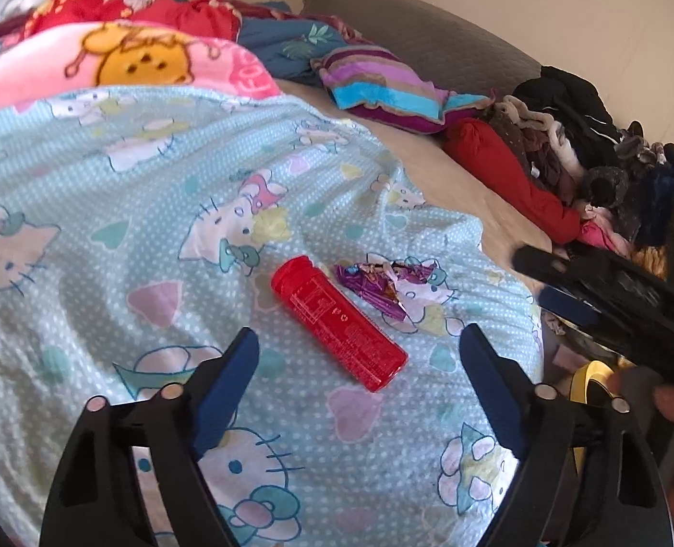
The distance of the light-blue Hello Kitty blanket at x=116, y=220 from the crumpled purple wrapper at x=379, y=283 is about 8.0 in.
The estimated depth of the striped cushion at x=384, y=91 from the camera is 22.5 in.
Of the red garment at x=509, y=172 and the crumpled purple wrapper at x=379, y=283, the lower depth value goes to the crumpled purple wrapper.
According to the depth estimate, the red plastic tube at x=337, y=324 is 6.6 in from the camera.
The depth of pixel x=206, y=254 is 7.4 in.
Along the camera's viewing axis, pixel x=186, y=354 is 5.5 in out.
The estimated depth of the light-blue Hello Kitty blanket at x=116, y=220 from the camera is 6.4 in.
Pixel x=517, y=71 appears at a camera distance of 39.0 in.
